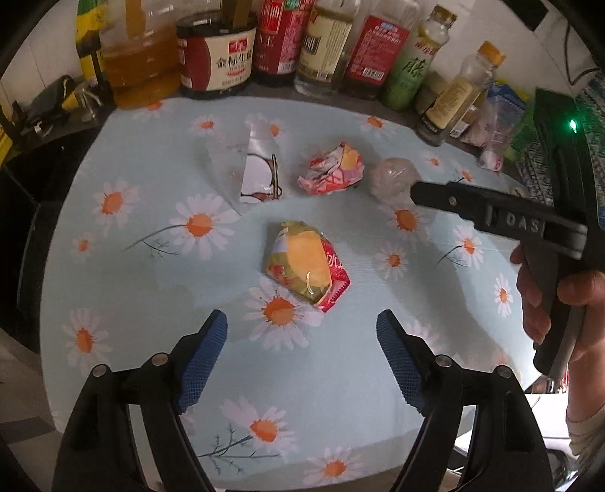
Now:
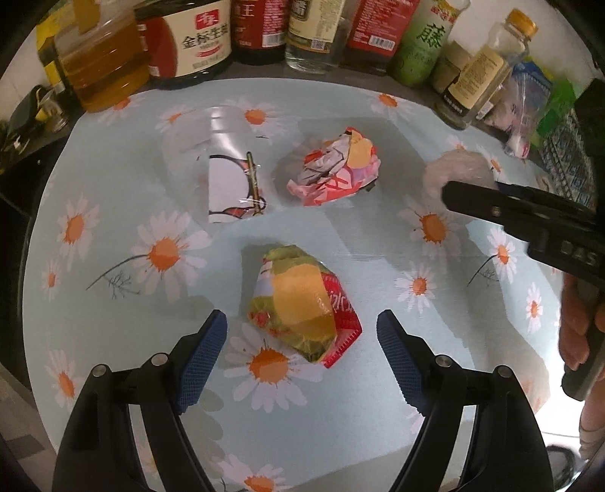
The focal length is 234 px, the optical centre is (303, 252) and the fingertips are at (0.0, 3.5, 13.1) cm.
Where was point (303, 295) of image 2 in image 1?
[308, 253]
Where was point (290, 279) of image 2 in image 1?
[300, 240]
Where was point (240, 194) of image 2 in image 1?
[264, 183]
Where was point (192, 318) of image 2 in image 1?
[220, 274]
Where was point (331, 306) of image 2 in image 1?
[327, 263]
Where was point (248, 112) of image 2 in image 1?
[270, 125]
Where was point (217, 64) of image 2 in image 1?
[240, 84]
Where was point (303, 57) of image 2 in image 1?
[309, 83]
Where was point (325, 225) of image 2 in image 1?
[324, 210]
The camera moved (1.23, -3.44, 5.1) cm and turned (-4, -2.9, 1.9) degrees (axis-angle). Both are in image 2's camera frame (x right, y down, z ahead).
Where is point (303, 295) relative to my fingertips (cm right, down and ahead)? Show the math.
In image 1: (308, 253)
Lens distortion: small
With the camera's turn undone = (308, 253) rotated by (4, 2.9, -1.9) degrees = (320, 236)
Shift in y = 236 - 295 = -59 px
Pixels from centre = 236 - 252 = -16 px
Depth = (focal length * move down - pixels from centre * move ahead) / shift = (234 * (-3.44) - (-16) * 5.1) / (-59) = (-804.96 - (-81.6)) / (-59) = -723.36 / (-59) = 12.3 cm
Right of the camera = (x - centre x) * depth / focal length = (303 - 303) * 12.3 / 234 = 0.0 cm
Down from the camera = (y - centre y) * depth / focal length = (295 - 252) * 12.3 / 234 = 2.3 cm
From the fingertips = (right, down, depth) - fingertips = (0.0, 2.3, 12.3) - (0.0, 3.5, 13.1) = (0.0, -1.2, -0.8) cm
Between the fingers? maybe
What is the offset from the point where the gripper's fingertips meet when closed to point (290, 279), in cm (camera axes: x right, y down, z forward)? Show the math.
In image 1: (300, 240)
Lens distortion: small
With the camera's turn undone = (300, 240) rotated by (4, 2.9, -1.9) degrees = (311, 223)
Shift in y = 223 - 279 = -56 px
Pixels from centre = 223 - 252 = -29 px
Depth = (focal length * move down - pixels from centre * move ahead) / shift = (234 * (-3.44) - (-29) * 5.1) / (-56) = (-804.96 - (-147.9)) / (-56) = -657.06 / (-56) = 11.7 cm
Right of the camera = (x - centre x) * depth / focal length = (290 - 303) * 11.7 / 234 = -0.7 cm
Down from the camera = (y - centre y) * depth / focal length = (279 - 252) * 11.7 / 234 = 1.3 cm
From the fingertips = (right, down, depth) - fingertips = (-0.7, 1.3, 11.7) - (0.0, 3.5, 13.1) = (-0.7, -2.2, -1.4) cm
Between the fingers? no
